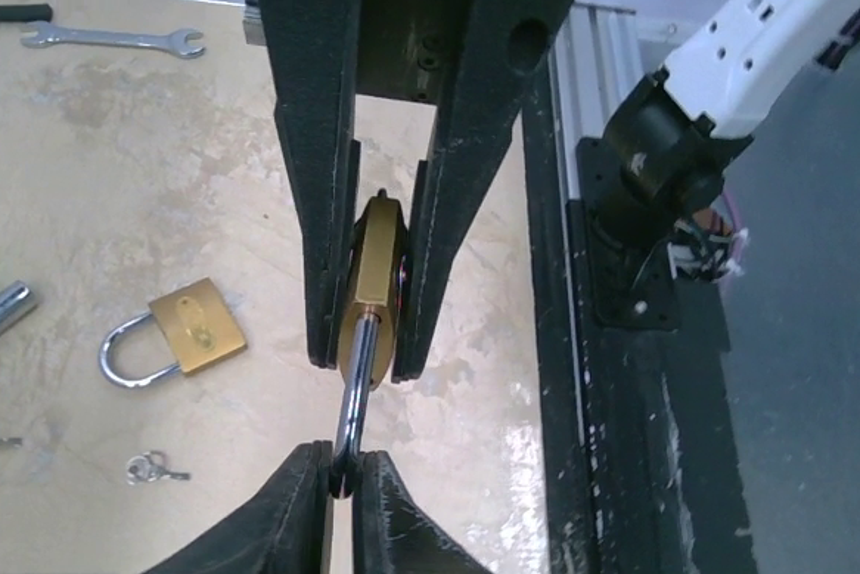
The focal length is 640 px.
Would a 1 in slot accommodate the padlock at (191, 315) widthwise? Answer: No
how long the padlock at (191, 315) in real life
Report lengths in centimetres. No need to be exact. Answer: Approx. 10 cm
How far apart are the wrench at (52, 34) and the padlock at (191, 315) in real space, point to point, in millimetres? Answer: Approx. 350 mm
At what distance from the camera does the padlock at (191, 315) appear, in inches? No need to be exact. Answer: Approx. 19 in
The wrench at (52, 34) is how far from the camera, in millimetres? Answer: Approx. 604 mm
